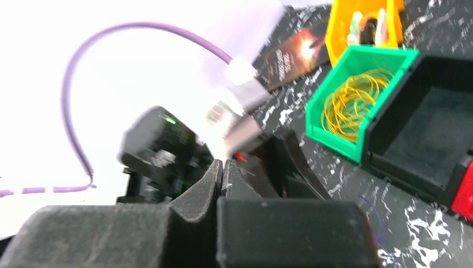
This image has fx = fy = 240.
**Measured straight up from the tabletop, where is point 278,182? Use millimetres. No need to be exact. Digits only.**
214

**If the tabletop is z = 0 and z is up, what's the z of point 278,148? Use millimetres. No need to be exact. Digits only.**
239

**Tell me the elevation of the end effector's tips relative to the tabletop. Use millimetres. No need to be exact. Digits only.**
315

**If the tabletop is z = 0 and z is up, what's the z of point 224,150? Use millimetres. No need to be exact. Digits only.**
286

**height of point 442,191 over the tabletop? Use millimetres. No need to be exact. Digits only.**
45

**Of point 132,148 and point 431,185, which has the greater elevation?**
point 132,148

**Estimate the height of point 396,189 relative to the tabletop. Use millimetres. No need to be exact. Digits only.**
0

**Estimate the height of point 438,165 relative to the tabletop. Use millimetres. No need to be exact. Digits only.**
0

